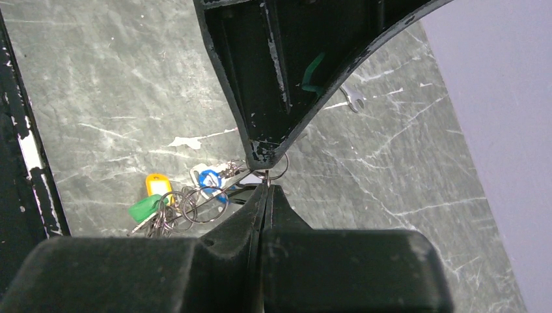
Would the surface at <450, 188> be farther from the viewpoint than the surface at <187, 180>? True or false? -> true
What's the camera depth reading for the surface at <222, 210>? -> 31.6 cm
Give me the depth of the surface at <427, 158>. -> 53.4 cm
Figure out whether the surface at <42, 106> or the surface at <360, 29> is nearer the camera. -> the surface at <360, 29>
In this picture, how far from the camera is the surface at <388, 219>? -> 44.6 cm
